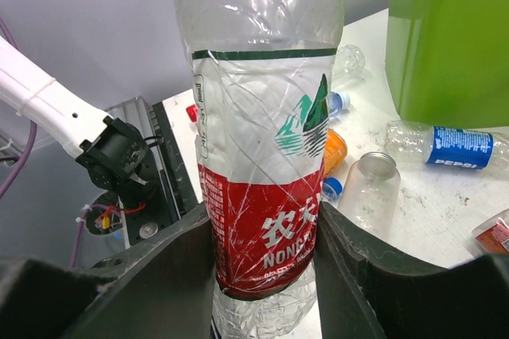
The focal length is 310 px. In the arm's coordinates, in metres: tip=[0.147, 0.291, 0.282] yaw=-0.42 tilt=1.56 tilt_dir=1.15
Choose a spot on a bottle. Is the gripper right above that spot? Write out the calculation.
Bottle: at (498, 153)
Going straight down, the gripper lands at: (265, 206)
Error right in the picture ≈ 0.281 m
Error up in the picture ≈ 0.204 m
Picture right, in the arm's axes = (cos(yaw), sin(yaw)) = (cos(-0.42), sin(-0.42)) = (0.913, -0.408)
Picture up, in the arm's axes = (-sin(yaw), cos(yaw)) = (0.408, 0.913)
Move = error right × picture right + error up × picture up = 0.281 × (0.913, -0.408) + 0.204 × (0.408, 0.913) = (0.340, 0.072) m
Target = tip + move = (0.147, 0.291) + (0.340, 0.072) = (0.487, 0.363) m
Length of the move = √(0.340² + 0.072²) = 0.348 m
Lined up (within 0.02 m)? 0.348 ≥ 0.02, so no
